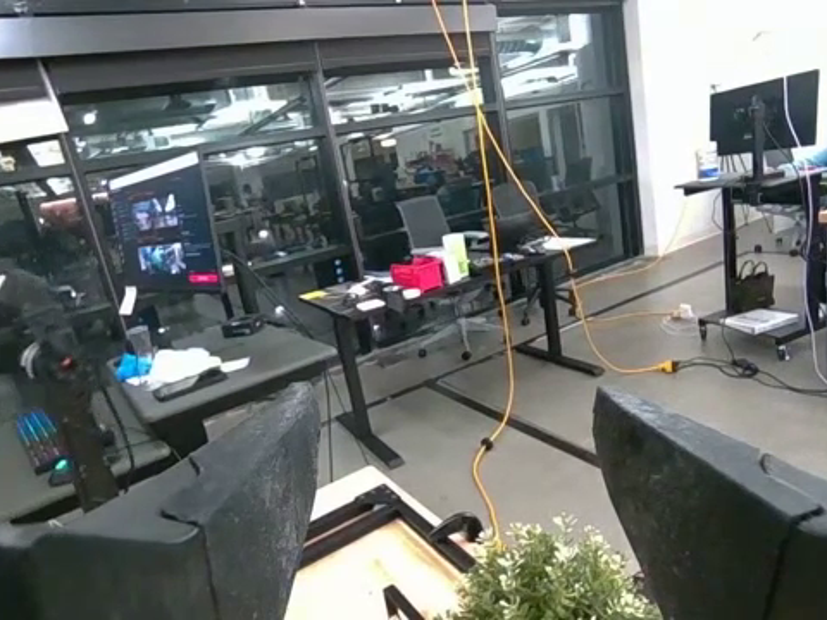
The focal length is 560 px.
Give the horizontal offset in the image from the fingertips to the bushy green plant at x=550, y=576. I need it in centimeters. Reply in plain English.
I need to move sideways to line up with the bushy green plant at x=550, y=576, and the move is 9.8 centimeters right.
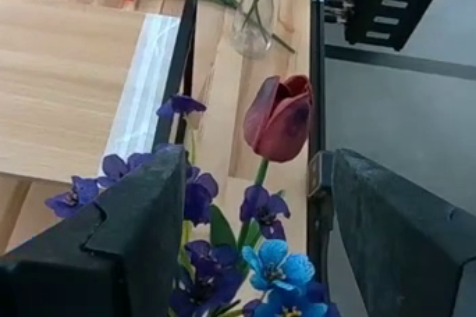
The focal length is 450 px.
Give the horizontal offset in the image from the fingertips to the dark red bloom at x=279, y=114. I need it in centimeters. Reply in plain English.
I need to move sideways to line up with the dark red bloom at x=279, y=114, and the move is 1.7 centimeters right.
